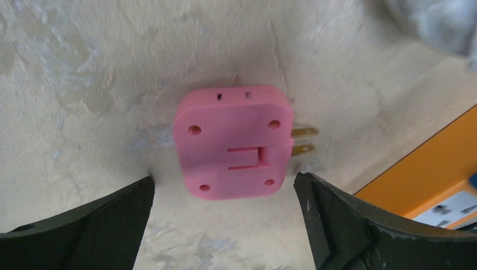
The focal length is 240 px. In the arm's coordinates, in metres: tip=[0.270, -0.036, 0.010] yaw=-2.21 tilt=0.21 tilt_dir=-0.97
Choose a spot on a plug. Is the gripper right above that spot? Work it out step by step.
Plug: at (234, 134)
Where the gripper would land: (229, 176)
Gap right in the image ≈ 0.002 m
Gap up in the image ≈ 0.043 m
Image right, in the arm's axes = (cos(yaw), sin(yaw)) = (cos(-2.21), sin(-2.21)) = (-0.597, -0.803)
Image up, in the arm's axes = (-sin(yaw), cos(yaw)) = (0.803, -0.597)
Move = gap right × image right + gap up × image up = 0.002 × (-0.597, -0.803) + 0.043 × (0.803, -0.597) = (0.033, -0.027) m
New position = tip + move = (0.270, -0.036) + (0.033, -0.027) = (0.303, -0.063) m
Distance to move = √(0.033² + (-0.027)²) = 0.043 m
Lined up (within 0.02 m)? 0.043 ≥ 0.02, so no
